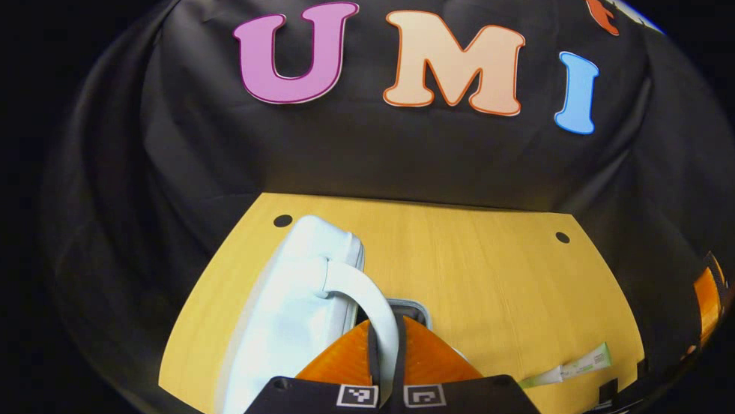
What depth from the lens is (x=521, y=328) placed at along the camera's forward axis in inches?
10.55

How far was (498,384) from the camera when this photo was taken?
54 mm

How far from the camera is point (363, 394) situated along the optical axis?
60 millimetres

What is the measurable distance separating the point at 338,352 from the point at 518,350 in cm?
31.7

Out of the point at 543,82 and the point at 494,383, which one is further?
the point at 543,82

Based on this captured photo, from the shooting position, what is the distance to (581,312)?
0.261 metres

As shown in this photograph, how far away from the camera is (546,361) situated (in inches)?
8.20

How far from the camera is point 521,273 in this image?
0.358 m

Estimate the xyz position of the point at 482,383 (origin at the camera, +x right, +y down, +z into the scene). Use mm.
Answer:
(40, 73, 57)

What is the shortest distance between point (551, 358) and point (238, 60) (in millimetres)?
717

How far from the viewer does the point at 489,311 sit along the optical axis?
1.000 ft

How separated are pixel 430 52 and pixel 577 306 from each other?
0.533m

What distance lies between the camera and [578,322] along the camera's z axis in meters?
0.247

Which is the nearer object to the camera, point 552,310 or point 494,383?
point 494,383

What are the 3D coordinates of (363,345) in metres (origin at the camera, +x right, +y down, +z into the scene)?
(-0.004, 0.078, 0.101)

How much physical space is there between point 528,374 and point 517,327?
0.094m
